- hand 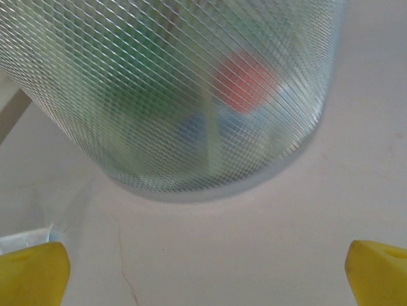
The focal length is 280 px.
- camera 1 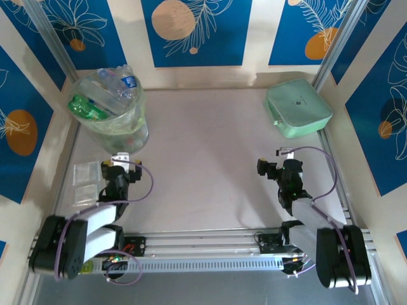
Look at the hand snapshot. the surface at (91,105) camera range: 5.1 inches
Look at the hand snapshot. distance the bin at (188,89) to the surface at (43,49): 2.3 inches
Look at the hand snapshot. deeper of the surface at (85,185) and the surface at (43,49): the surface at (85,185)
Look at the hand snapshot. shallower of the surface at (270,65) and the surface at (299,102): the surface at (270,65)
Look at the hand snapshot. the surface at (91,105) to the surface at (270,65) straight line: 3.4 inches
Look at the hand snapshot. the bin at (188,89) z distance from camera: 4.8 inches
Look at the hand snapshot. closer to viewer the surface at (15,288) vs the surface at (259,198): the surface at (15,288)
